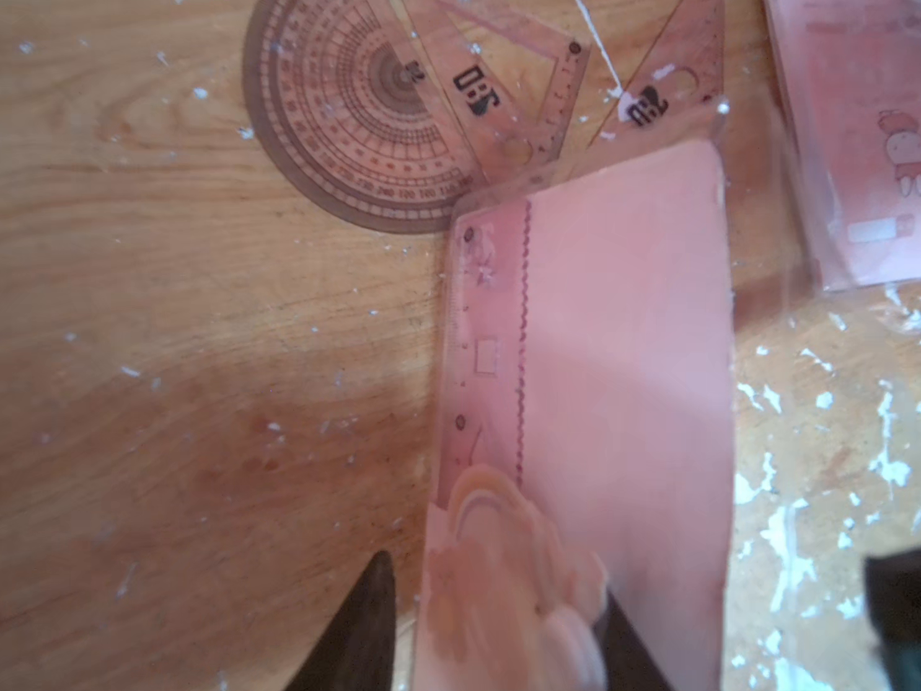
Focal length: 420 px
lateral offset of the pink plastic ruler-set pouch located at (866, 35) from the gripper fingers?

right by 15.5 centimetres

How far away along the pointing direction is the pink plastic ruler-set pouch located at (866, 35) from the gripper fingertips?

~13.4 centimetres

wrist camera vertical offset from the gripper axis to the pink plastic ruler-set pouch located at (866, 35)

up by 11.3 centimetres

